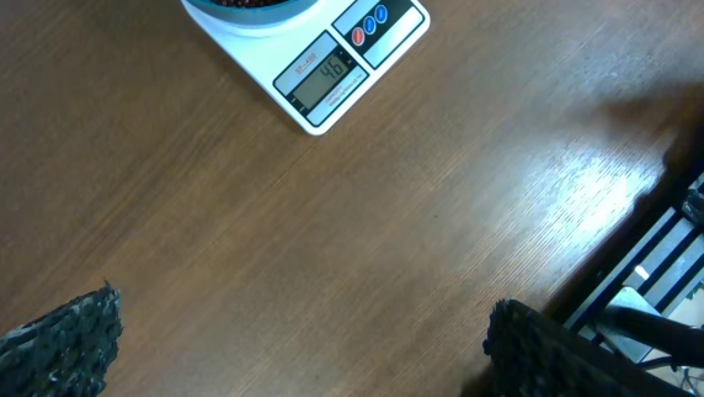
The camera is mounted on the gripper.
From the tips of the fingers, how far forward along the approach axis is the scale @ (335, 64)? ~28.6 cm
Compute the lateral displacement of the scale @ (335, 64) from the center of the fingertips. right 2.1 cm
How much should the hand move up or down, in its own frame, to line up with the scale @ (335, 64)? up 0.5 cm
